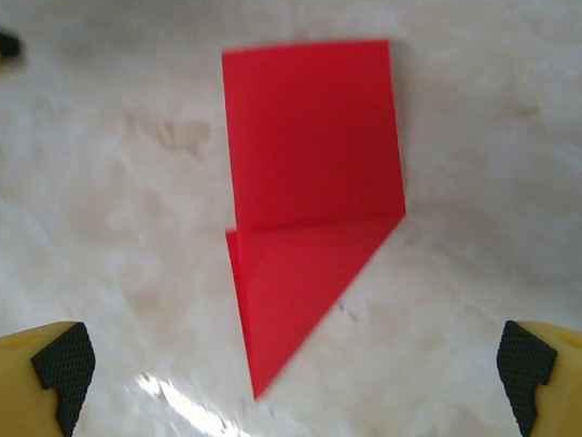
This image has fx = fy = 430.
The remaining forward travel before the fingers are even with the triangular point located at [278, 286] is 13 centimeters.
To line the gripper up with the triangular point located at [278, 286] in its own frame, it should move 1 centimeter to the left and 9 centimeters down.
